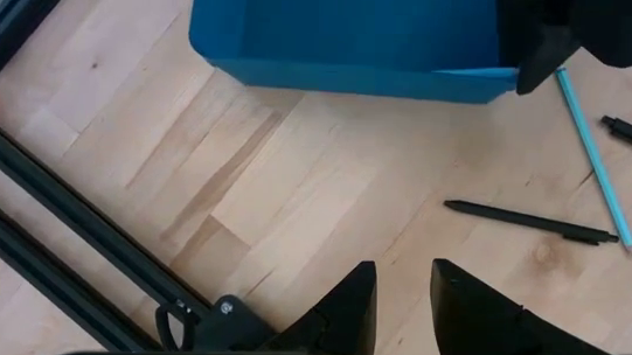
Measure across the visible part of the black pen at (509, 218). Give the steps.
Actual span ≈ 14.5 cm
Opposite edges: (444, 204), (615, 241)
Span in the image = sqrt((615 - 444)^2 + (241 - 204)^2) = 175 px
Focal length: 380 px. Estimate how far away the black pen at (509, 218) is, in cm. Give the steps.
Distance from the camera = focal length * actual span / span in the image = 380 * 14.5 / 175 = 31.5 cm
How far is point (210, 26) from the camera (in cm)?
30.3
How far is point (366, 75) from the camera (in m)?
0.275
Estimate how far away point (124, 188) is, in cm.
33.9
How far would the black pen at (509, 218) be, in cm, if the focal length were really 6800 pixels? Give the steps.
Distance from the camera = focal length * actual span / span in the image = 6800 * 14.5 / 175 = 563.4 cm
